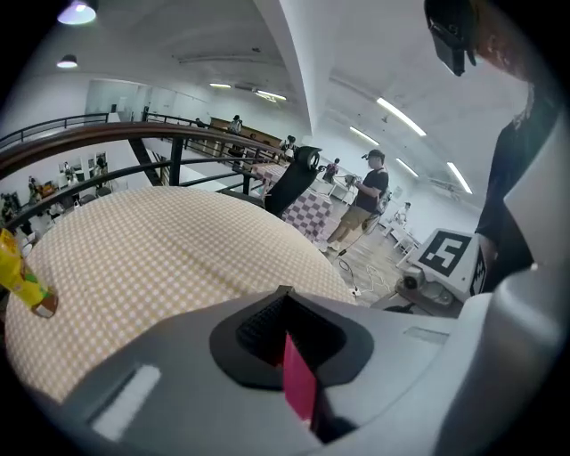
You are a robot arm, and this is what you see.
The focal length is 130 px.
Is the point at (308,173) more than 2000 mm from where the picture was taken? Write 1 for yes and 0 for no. 0
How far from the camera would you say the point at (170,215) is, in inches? 14.5 in
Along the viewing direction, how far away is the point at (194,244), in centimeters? 33.1 cm
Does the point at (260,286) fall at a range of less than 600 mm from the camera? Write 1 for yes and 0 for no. 1
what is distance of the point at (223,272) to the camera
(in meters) 0.302 m
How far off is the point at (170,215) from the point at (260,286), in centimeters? 37.2 cm
